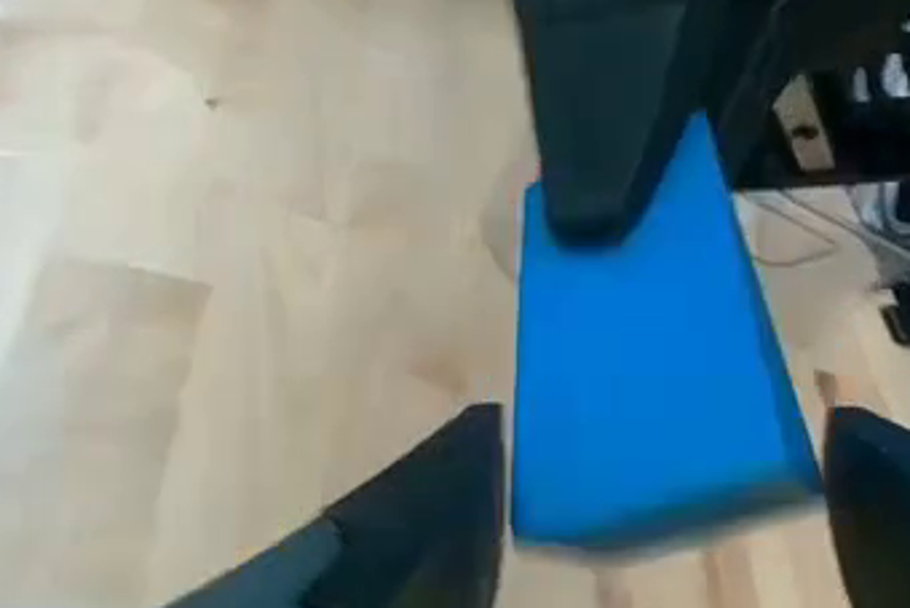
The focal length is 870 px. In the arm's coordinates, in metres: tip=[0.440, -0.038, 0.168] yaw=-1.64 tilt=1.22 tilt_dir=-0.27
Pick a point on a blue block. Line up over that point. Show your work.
Blue block: at (665, 451)
Spot straight below the gripper: (665, 461)
Offset right in the image ≈ -0.008 m
Offset up in the image ≈ -0.009 m
Image right, in the arm's axes = (cos(yaw), sin(yaw)) = (cos(-1.64), sin(-1.64)) = (-0.069, -0.998)
Image up, in the arm's axes = (-sin(yaw), cos(yaw)) = (0.998, -0.069)
Move = offset right × image right + offset up × image up = -0.008 × (-0.069, -0.998) + (-0.009) × (0.998, -0.069) = (-0.008, 0.009) m
New position = tip + move = (0.440, -0.038) + (-0.008, 0.009) = (0.432, -0.029) m
Length of the move = √((-0.008)² + 0.009²) = 0.012 m
Lined up to begin with (within 0.02 m)? 0.012 < 0.02, so yes
